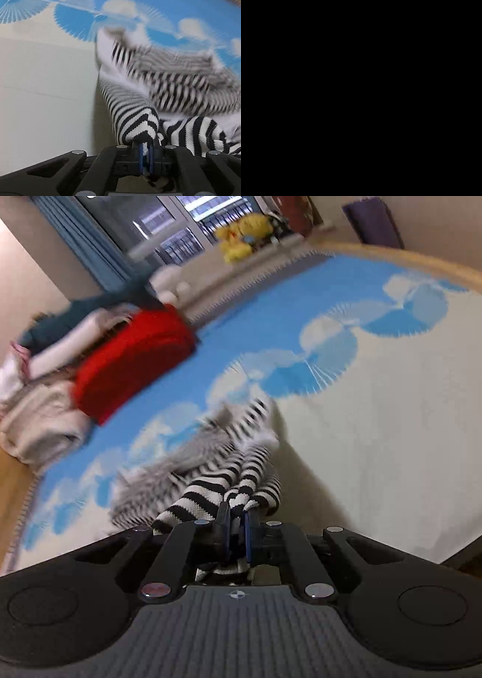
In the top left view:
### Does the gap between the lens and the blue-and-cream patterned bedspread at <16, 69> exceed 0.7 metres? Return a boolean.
false

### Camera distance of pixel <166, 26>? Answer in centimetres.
Roughly 68.2 centimetres from the viewpoint.

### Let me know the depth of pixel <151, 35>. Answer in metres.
The depth is 0.620 metres.

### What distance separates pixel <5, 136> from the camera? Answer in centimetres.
Pixel <5, 136> sits about 31.9 centimetres away.

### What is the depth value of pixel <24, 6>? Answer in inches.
It's about 20.4 inches away.

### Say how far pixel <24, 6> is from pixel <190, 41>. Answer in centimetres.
That's roughly 57.5 centimetres.

